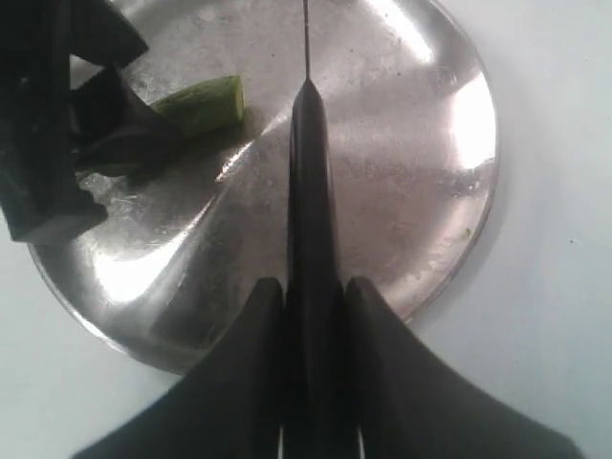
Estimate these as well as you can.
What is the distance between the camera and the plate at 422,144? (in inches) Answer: Roughly 10.4 inches from the viewpoint.
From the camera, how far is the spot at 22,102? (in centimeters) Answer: Estimated at 16.3 centimeters.
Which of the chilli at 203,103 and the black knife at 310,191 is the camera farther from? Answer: the chilli
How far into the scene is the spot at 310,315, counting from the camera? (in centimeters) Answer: It's 11.2 centimeters away.
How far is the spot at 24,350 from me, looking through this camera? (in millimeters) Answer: 237 millimeters from the camera.
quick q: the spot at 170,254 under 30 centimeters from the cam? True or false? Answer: true
